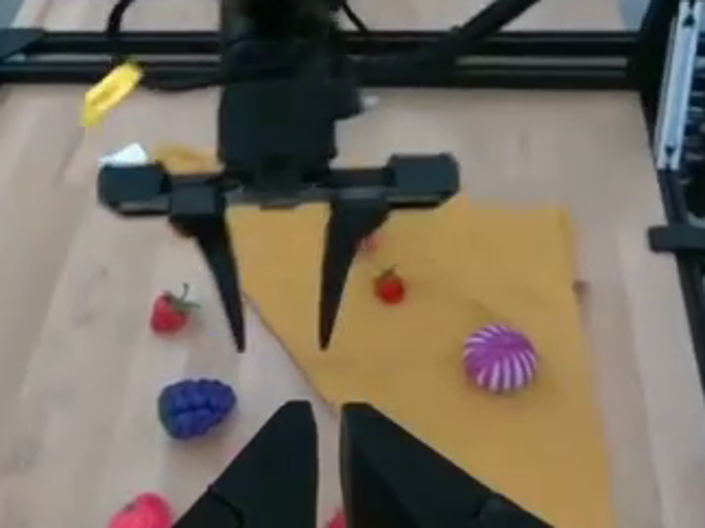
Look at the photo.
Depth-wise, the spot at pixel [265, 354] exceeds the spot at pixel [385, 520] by 524 millimeters.
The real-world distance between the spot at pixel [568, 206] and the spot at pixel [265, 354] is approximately 323 millimeters.
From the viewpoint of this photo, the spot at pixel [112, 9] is 871 millimeters away.
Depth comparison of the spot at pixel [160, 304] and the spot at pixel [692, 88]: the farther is the spot at pixel [692, 88].
